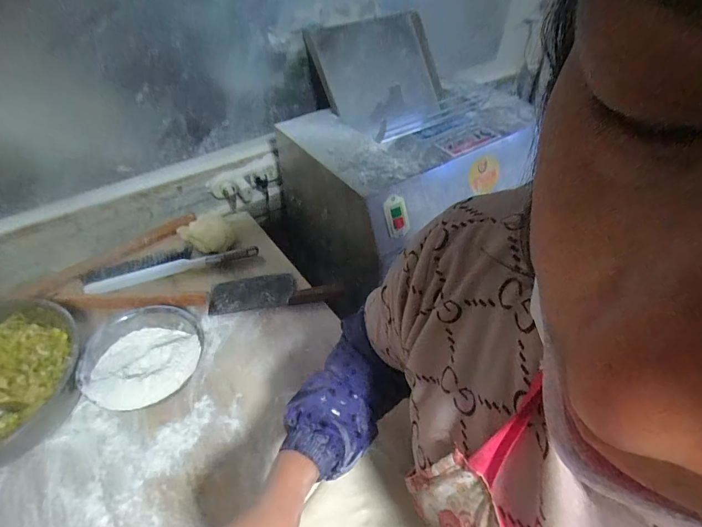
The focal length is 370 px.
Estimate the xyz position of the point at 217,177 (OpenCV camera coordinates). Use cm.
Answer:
(-32.2, -20.6, 88.5)

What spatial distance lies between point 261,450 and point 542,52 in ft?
5.143

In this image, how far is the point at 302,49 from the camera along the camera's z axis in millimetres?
834

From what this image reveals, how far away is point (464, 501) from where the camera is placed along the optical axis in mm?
262

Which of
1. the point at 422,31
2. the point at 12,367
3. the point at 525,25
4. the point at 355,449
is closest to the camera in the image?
the point at 355,449

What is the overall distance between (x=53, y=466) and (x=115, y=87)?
643 mm

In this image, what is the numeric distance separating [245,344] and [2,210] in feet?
1.710

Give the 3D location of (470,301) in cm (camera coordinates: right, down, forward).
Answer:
(8.6, 2.8, 26.5)

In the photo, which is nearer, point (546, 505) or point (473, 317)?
point (546, 505)

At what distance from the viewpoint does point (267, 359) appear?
2.209 feet

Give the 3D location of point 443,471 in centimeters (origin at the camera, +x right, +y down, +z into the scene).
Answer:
(6.9, 15.4, 27.1)

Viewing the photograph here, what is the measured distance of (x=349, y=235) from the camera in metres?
0.718

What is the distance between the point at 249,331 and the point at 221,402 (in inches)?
5.50

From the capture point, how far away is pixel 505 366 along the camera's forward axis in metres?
0.238

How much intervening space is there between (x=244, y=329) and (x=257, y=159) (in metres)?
0.435

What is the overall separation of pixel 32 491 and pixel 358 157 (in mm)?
739

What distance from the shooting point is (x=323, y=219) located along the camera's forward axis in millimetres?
740

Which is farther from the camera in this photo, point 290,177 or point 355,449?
point 290,177

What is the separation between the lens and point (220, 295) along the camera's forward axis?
762mm

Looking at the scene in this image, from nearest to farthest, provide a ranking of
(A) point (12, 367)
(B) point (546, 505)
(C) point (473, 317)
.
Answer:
(B) point (546, 505)
(C) point (473, 317)
(A) point (12, 367)

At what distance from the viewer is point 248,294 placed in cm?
76.4

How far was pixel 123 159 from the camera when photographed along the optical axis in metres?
0.776
